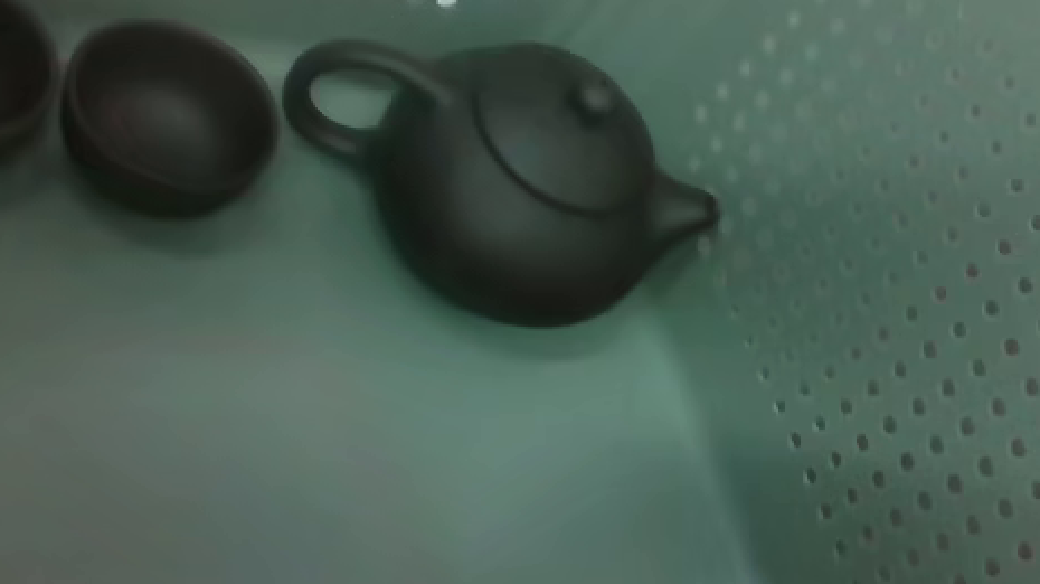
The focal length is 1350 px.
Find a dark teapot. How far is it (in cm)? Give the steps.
Position in the image: (528, 209)
Endpoints: (411, 56), (617, 301)
Span in pixels = √((617 - 411)² + (301 - 56)²) = 320 px
Real span ≈ 8.4 cm
Distance = focal length × real span / span in pixels = 1350 × 8.4 / 320 = 35.4 cm
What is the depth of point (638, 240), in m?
0.362
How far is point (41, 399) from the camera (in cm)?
29.4
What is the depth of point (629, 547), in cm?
35.7
